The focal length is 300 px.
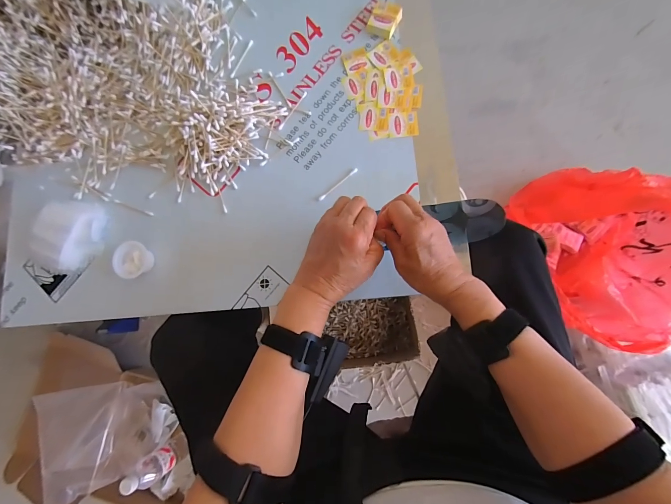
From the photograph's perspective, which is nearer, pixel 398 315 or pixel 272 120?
pixel 272 120

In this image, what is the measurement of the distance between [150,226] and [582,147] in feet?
3.61

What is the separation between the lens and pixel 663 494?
0.19 metres

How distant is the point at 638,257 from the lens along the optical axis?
2.231ft

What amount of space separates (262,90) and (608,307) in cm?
77.1

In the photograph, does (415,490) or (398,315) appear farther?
(398,315)

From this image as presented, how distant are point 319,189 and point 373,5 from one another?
0.31m

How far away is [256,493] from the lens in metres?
0.23

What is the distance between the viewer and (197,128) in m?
0.43

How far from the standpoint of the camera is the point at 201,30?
48.5 cm

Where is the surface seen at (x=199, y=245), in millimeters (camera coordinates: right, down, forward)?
(-205, -10, 455)

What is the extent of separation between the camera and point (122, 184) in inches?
19.08

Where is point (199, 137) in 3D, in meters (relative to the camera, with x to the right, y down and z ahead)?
(-0.197, -0.165, 0.436)

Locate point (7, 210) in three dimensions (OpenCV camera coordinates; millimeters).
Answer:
(-542, -69, 498)

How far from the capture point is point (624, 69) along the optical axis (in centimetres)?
88.5

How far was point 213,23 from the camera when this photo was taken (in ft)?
1.65

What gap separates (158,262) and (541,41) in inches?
47.70

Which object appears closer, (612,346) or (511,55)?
(612,346)

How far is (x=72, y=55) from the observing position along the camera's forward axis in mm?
485

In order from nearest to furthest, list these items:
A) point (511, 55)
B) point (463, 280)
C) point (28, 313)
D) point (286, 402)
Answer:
point (286, 402), point (463, 280), point (28, 313), point (511, 55)

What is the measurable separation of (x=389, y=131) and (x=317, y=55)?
17.7 cm

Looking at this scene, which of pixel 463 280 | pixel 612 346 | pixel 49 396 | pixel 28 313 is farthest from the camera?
pixel 49 396

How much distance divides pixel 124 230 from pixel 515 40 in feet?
3.90
